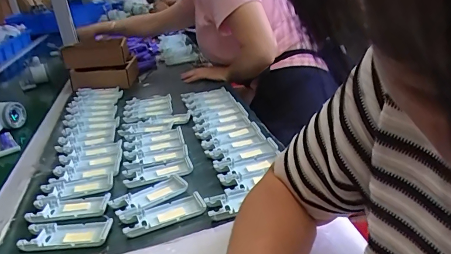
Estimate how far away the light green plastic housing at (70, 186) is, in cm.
56.3
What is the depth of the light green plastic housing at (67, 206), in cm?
51.3
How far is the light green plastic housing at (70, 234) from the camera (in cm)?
45.9
